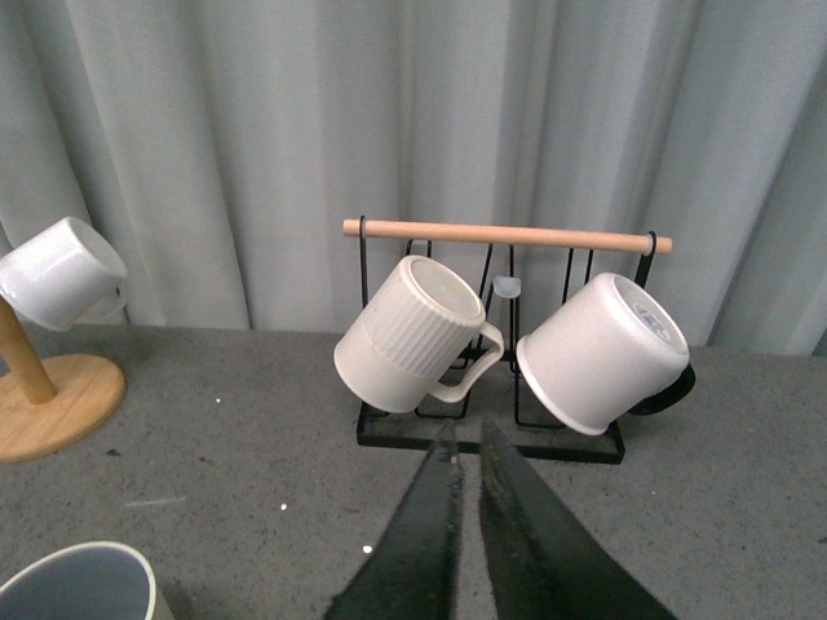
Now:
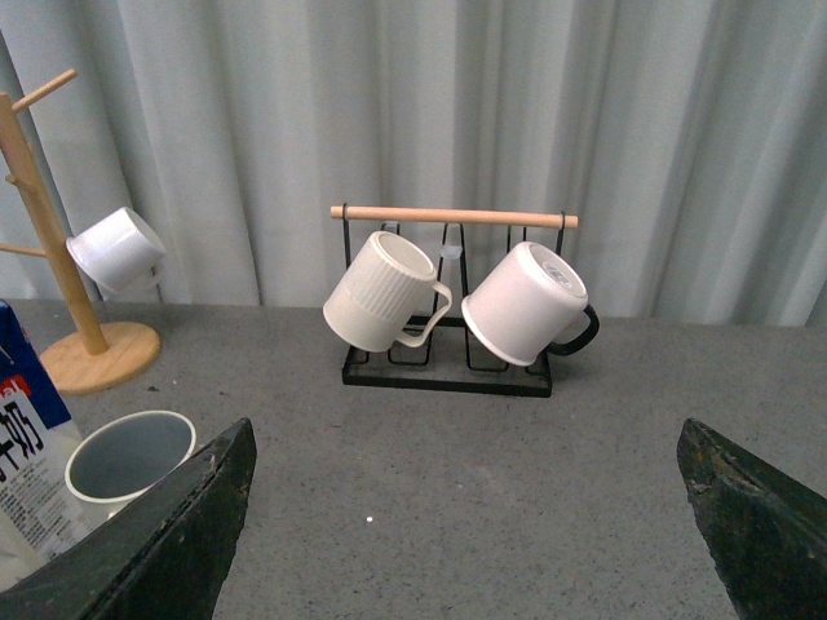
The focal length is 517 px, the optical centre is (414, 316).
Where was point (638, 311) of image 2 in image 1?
[704, 338]
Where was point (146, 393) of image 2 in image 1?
[104, 459]
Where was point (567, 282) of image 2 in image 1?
[664, 330]
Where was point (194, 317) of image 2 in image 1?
[168, 345]
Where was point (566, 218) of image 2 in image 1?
[657, 242]
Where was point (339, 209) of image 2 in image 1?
[354, 224]
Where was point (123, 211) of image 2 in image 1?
[65, 223]
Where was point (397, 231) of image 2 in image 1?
[428, 252]
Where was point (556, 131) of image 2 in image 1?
[629, 120]
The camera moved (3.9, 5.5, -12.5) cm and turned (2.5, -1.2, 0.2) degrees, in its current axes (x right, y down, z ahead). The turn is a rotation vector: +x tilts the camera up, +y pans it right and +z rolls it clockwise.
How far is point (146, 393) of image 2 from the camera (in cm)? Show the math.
Match in image 1: (104, 459)
Lens distortion: small
Corrected for the turn = (104, 459) rotated by (-2.5, 1.2, -0.2) degrees = (115, 483)
Shift in y = 483 - 393 = 90 px
Pixels from centre = 483 - 316 = 167 px
Depth = (focal length * move down - pixels from centre * move ahead) / shift = (517 * 5.5 - 167 * (-12.5)) / 90 = (2843.5 - (-2087.5)) / 90 = 4931 / 90 = 54.8 cm
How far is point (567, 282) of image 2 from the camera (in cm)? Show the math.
Match in image 1: (664, 330)
Lens distortion: small
Corrected for the turn = (664, 330) rotated by (-2.5, 1.2, -0.2) degrees = (678, 352)
Shift in x = 678 - 567 = 111 px
Pixels from centre = 678 - 414 = 264 px
Depth = (focal length * move right - pixels from centre * move ahead) / shift = (517 * 3.9 - 264 * (-12.5)) / 111 = (2016.3 - (-3300)) / 111 = 5316.3 / 111 = 47.9 cm
